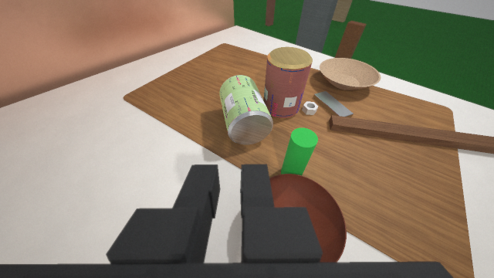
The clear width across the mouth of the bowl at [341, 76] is 124 mm.
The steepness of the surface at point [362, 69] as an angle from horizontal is 43°.
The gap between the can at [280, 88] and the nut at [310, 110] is 7 mm.
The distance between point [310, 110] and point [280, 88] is 91 mm.
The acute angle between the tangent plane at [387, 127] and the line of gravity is 89°.
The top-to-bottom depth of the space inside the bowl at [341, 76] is 26 mm.
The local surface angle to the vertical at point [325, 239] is 51°.
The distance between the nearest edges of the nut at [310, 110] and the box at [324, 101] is 22 mm.
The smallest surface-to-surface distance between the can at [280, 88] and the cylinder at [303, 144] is 104 mm.
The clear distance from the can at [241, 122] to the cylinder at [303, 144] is 52 mm.
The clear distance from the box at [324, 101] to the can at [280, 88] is 48 mm.
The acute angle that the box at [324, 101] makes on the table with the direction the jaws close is 67°.
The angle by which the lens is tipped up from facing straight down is 41°.
